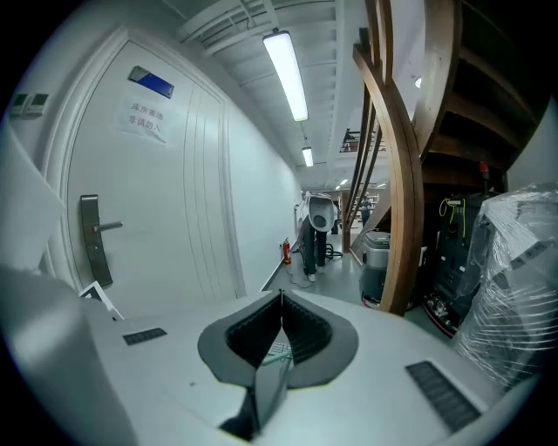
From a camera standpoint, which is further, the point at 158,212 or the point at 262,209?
the point at 262,209

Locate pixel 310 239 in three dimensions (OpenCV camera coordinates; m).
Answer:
(0.486, 0.257, 2.062)

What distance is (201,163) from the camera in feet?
2.886

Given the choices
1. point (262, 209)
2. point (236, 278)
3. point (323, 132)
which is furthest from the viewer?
point (323, 132)

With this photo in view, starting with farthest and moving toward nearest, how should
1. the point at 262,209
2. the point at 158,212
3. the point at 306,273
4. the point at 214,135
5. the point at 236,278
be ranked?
the point at 306,273, the point at 262,209, the point at 236,278, the point at 214,135, the point at 158,212

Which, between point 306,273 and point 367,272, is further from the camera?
point 306,273

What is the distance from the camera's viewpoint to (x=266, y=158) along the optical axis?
83.45 inches

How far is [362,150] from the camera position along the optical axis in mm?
1486

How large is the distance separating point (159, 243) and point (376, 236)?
6.186 feet

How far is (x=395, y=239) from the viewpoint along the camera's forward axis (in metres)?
0.797

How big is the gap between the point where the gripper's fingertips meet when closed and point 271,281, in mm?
2260

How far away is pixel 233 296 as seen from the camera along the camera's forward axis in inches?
47.10

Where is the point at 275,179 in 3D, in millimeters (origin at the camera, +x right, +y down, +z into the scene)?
(-89, -869, 2570)

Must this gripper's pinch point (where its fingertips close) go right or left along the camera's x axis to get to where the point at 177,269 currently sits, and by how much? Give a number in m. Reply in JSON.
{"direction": "left", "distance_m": 0.644}

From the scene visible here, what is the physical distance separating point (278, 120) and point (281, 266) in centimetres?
300.2

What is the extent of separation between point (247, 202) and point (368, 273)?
163.6 cm

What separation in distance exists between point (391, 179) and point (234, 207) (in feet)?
4.645

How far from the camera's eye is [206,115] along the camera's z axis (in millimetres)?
849

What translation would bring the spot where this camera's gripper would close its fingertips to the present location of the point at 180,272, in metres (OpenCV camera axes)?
(-0.636, 0.266, 0.599)

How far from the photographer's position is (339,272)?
2260 mm

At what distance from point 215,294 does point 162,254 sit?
58.9 cm

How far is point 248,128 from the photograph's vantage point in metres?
1.514

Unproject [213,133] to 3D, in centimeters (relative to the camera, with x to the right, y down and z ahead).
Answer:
(-59.3, -79.0, 95.8)

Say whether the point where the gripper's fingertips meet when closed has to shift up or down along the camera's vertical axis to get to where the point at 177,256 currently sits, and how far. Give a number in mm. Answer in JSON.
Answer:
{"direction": "down", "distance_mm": 159}

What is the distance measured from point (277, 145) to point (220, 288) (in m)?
2.904

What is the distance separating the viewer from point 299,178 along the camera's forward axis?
486.6 centimetres
